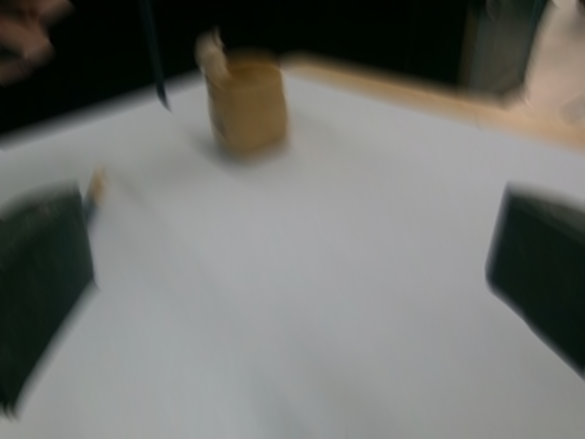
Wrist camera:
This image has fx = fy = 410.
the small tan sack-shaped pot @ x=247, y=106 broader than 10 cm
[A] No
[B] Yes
A
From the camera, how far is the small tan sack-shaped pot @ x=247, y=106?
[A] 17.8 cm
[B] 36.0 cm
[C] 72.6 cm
B
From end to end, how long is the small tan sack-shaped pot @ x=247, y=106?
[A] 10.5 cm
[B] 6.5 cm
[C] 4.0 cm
A
